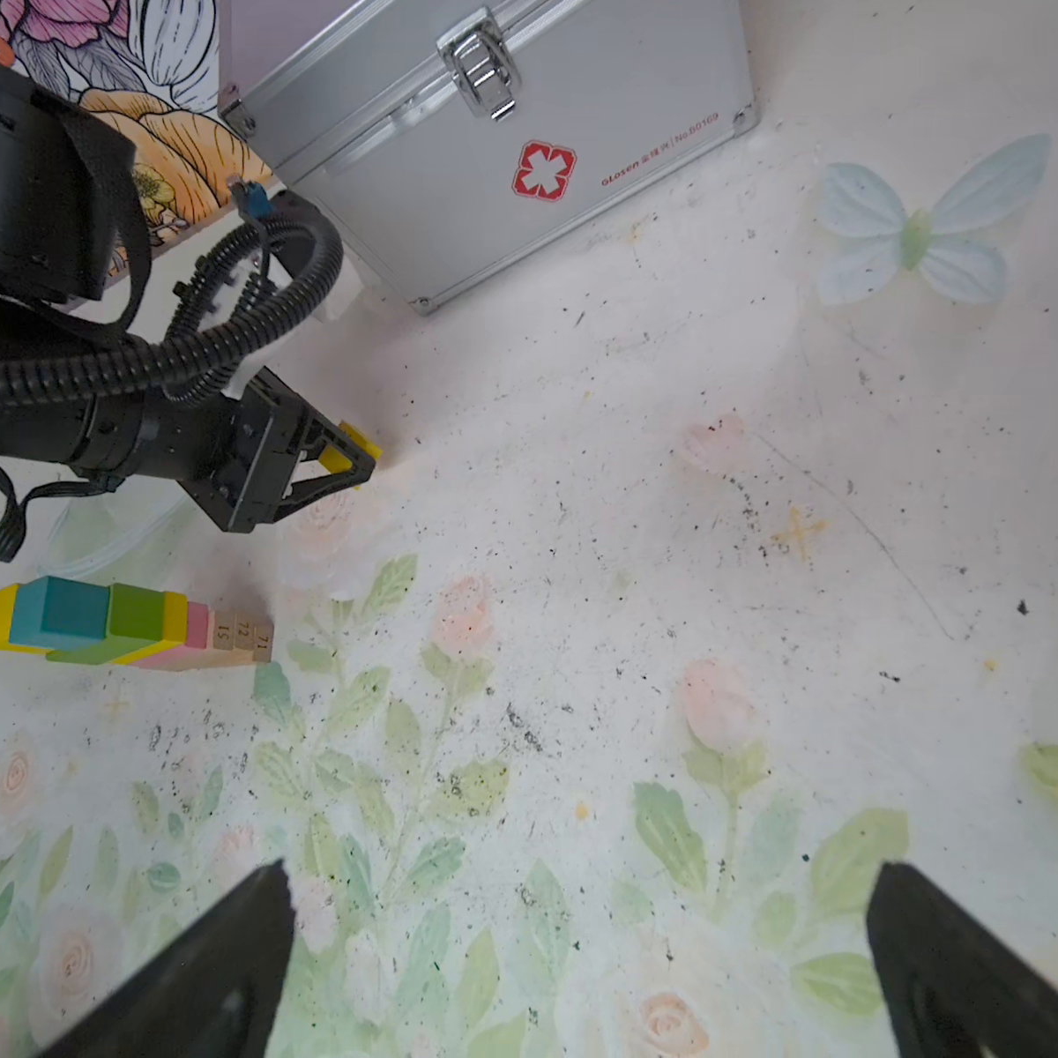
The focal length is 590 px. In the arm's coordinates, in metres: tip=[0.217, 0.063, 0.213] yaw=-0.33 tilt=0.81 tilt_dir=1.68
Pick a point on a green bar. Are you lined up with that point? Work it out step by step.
Green bar: at (136, 604)
Where the gripper would land if it went straight down: (757, 777)
Offset right in the picture ≈ -0.338 m
Offset up in the picture ≈ 0.090 m
Picture right, in the arm's axes = (cos(yaw), sin(yaw)) = (cos(-0.33), sin(-0.33)) = (0.946, -0.324)
Picture up, in the arm's axes = (-sin(yaw), cos(yaw)) = (0.324, 0.946)
Move = offset right × picture right + offset up × picture up = -0.338 × (0.946, -0.324) + 0.090 × (0.324, 0.946) = (-0.291, 0.195) m
Goal = tip + move = (0.217, 0.063) + (-0.291, 0.195) = (-0.074, 0.258) m
Distance to move = √((-0.291)² + 0.195²) = 0.350 m
Lined up (within 0.02 m)? 0.350 ≥ 0.02, so no
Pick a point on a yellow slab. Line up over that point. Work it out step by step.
Yellow slab: at (171, 641)
Where the gripper would land if it went straight down: (757, 777)
Offset right in the picture ≈ -0.335 m
Offset up in the picture ≈ 0.071 m
Picture right, in the arm's axes = (cos(yaw), sin(yaw)) = (cos(-0.33), sin(-0.33)) = (0.946, -0.324)
Picture up, in the arm's axes = (-sin(yaw), cos(yaw)) = (0.324, 0.946)
Move = offset right × picture right + offset up × picture up = -0.335 × (0.946, -0.324) + 0.071 × (0.324, 0.946) = (-0.294, 0.176) m
Goal = tip + move = (0.217, 0.063) + (-0.294, 0.176) = (-0.077, 0.239) m
Distance to move = √((-0.294)² + 0.176²) = 0.343 m
Already lined up (within 0.02 m)? 0.343 ≥ 0.02, so no
